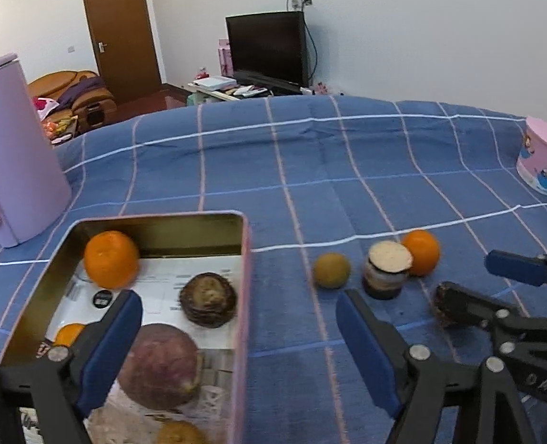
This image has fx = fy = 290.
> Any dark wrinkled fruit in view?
Yes.
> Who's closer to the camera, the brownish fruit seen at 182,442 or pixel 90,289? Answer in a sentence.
The brownish fruit seen at 182,442 is closest.
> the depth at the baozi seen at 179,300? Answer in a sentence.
I don't see a baozi.
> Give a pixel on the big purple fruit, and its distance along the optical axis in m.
160,371, 0.119 meters
